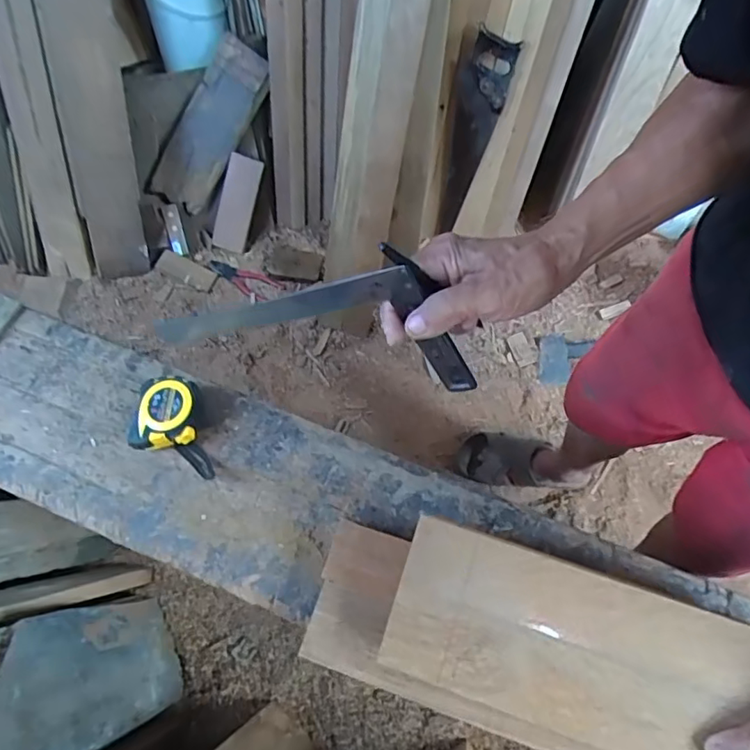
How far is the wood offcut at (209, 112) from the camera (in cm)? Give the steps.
Edges: (252, 49), (170, 201)
Physical size ≈ 39.9 cm
Size in pixels = √((252 − 170)² + (201 − 49)²) = 173 px
Focal length ≈ 550 px
Depth = focal length × physical size ÷ size in pixels = 550 × 39.9 ÷ 173 = 126.8 cm
